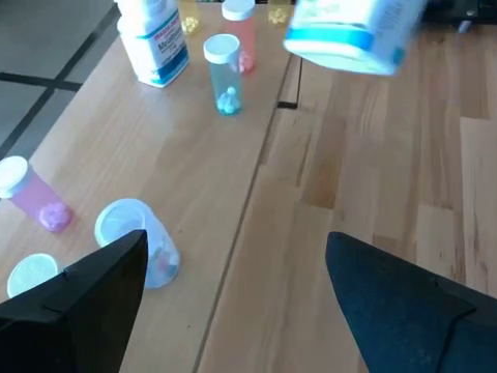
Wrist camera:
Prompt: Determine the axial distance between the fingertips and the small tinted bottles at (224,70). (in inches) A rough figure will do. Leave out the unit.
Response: 7

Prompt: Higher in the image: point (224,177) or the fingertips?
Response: point (224,177)

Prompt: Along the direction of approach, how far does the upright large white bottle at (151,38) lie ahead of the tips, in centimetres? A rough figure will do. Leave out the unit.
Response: 20

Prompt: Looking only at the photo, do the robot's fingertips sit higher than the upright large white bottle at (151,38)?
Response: no

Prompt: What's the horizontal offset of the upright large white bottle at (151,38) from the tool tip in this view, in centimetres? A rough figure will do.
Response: 6 to the left

